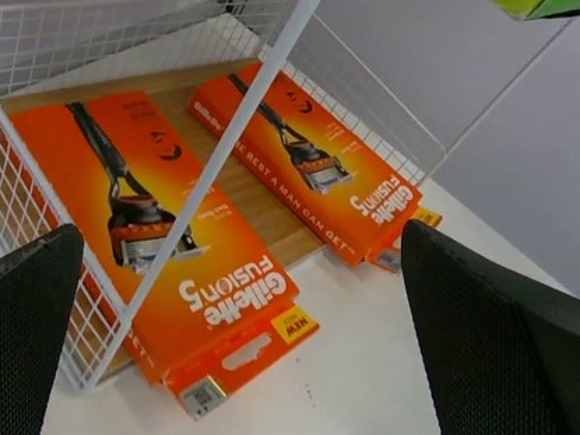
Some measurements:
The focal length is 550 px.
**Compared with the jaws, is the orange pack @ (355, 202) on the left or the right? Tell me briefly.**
right

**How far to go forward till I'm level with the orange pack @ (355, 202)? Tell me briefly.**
154 millimetres in the pointing direction.

